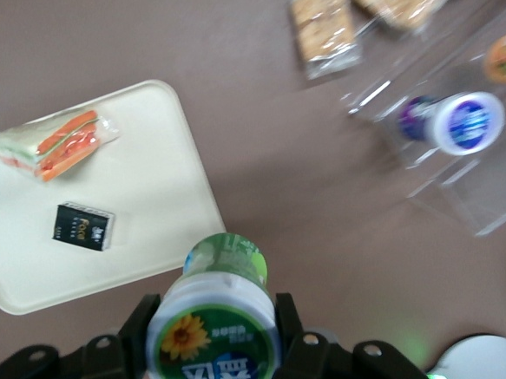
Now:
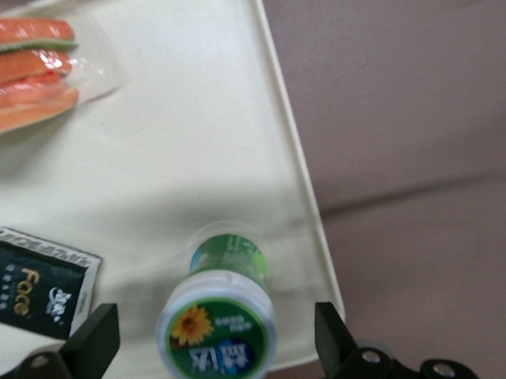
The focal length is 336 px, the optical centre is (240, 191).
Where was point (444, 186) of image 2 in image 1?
[268, 176]
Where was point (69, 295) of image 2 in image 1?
[102, 230]
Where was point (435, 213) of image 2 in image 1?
[265, 189]
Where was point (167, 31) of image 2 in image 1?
[138, 112]
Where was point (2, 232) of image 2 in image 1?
[68, 204]
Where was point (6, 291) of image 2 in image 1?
[74, 229]
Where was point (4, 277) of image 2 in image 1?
[73, 223]
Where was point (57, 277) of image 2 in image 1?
[96, 222]
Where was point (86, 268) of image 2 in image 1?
[108, 218]
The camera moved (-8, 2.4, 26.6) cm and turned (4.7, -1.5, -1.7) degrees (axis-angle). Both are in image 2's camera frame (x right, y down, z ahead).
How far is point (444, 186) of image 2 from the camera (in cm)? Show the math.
Match in image 1: (268, 176)
Lens distortion: small
With the camera's turn undone = (268, 176) rotated by (-4.7, 1.5, 1.7) degrees = (277, 205)
Shift in x = 277 - 444 = -167 px
Pixels from centre = 277 - 240 = 37 px
Depth = (focal length * move right - pixels from centre * move ahead) / shift = (336 * (-8) - 37 * 26.6) / (-167) = (-2688 - 984.2) / (-167) = -3672.2 / (-167) = 22.0 cm
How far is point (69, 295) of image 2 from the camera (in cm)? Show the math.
Match in image 1: (102, 230)
Lens distortion: small
With the camera's turn undone = (102, 230) rotated by (-4.7, 1.5, 1.7) degrees = (109, 254)
Shift in y = 254 - 295 = -41 px
Pixels from centre = 254 - 191 = 63 px
Depth = (focal length * move down - pixels from centre * move ahead) / shift = (336 * 2.4 - 63 * 26.6) / (-41) = (806.4 - 1675.8) / (-41) = -869.4 / (-41) = 21.2 cm
